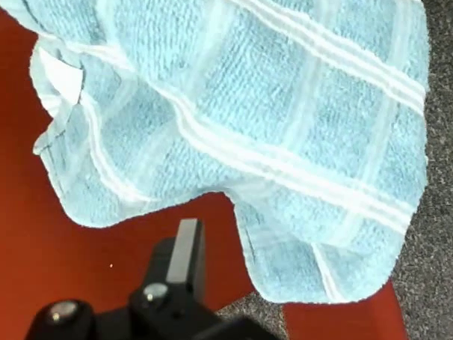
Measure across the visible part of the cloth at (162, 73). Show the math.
Physical size ≈ 20.4 cm
Edges: (12, 15), (425, 175)
Apparent size = √((425 − 12)² + (175 − 15)²) = 443 px
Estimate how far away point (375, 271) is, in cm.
25.0
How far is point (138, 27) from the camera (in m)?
0.20
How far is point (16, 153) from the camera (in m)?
0.57
